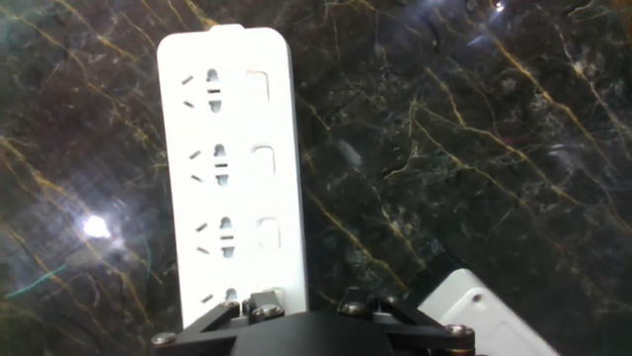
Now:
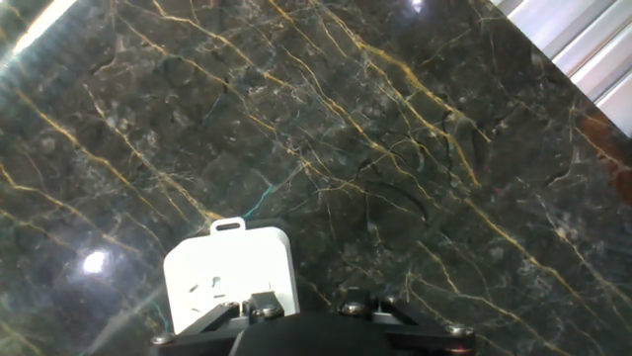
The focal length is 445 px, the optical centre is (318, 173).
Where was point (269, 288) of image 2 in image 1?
[266, 88]
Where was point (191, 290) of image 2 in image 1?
[183, 82]
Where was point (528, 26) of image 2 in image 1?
out of view
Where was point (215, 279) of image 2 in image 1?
[210, 73]
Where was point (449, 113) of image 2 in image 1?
out of view
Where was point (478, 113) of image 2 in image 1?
out of view
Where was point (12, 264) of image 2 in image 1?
[0, 62]
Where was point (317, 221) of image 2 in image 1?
[322, 36]
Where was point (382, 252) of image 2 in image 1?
[388, 77]
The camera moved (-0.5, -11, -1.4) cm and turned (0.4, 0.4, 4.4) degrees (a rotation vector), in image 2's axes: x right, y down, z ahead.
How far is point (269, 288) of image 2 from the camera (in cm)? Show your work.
Same point in image 1: (266, 88)
Lens distortion: small
Without the rotation = (266, 88) rotated by (-0.4, -0.4, -4.4) degrees = (257, 95)
Disparity in y = 95 - 288 = -193 px
Pixels from centre = 95 - 173 = -78 px
Depth = (focal length * move down - pixels from centre * move ahead) / disparity = (445 * (-11) - (-78) * (-1.4)) / (-193) = (-4895 - 109.2) / (-193) = -5004.2 / (-193) = 25.9 cm
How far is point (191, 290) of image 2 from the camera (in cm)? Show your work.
Same point in image 1: (183, 82)
Lens distortion: small
Without the rotation = (183, 82) rotated by (-0.4, -0.4, -4.4) degrees = (173, 96)
Disparity in y = 96 - 290 = -194 px
Pixels from centre = 96 - 173 = -77 px
Depth = (focal length * move down - pixels from centre * move ahead) / disparity = (445 * (-11) - (-77) * (-1.4)) / (-194) = (-4895 - 107.8) / (-194) = -5002.8 / (-194) = 25.8 cm
